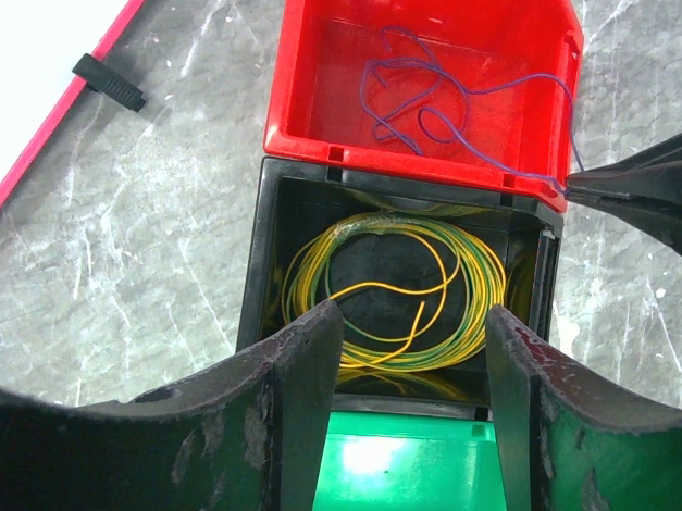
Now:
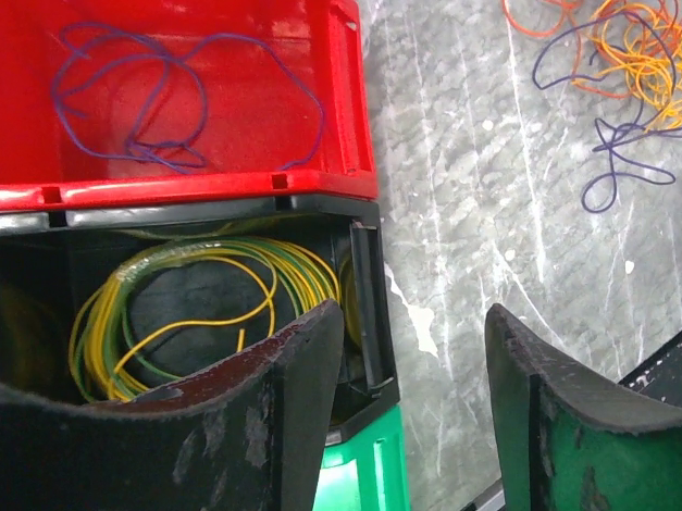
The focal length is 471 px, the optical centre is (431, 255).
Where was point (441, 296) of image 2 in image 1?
[589, 315]
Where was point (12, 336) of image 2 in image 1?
[274, 261]
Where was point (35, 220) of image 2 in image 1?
[319, 171]
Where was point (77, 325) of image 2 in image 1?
[292, 266]
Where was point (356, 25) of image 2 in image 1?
[577, 55]
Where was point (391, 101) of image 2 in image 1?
[584, 128]
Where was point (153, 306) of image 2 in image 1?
[350, 263]
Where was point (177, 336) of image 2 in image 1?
[363, 294]
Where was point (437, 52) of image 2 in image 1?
[635, 91]
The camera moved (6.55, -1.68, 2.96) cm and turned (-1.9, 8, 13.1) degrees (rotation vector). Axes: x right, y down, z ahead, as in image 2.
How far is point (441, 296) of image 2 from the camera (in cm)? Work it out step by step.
In image 1: (589, 315)
Lens distortion: small
With the camera's turn undone = (589, 315) rotated by (1.9, -8, -13.1) degrees = (526, 269)
Parallax in x = 526 - 441 = 85 px
Pixels from centre = 526 - 431 = 95 px
Depth = (focal length * move right - pixels from centre * move ahead) / parallax = (471 * 6.55 - 95 * 2.96) / 85 = (3085.05 - 281.2) / 85 = 2803.85 / 85 = 33.0 cm
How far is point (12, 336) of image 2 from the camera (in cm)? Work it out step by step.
In image 1: (274, 261)
Lens distortion: too large to triangulate
Depth by eye ~ 19.2 cm
